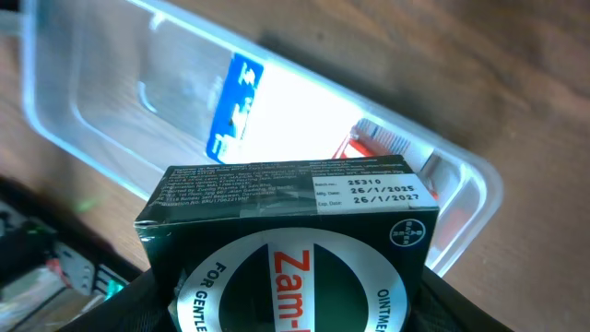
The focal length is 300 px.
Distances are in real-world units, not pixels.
line length the point at (277,302) to the point at (129,102):
31.8 cm.
the point at (97,61) or the point at (386,165) in front:
The point at (386,165).
the point at (209,294) depth from viewpoint:
7.2 cm.
the point at (518,225) vs the point at (277,302) depth delta:
16.4 cm.
Euclidean the point at (386,165)–the point at (284,243):
3.5 cm.
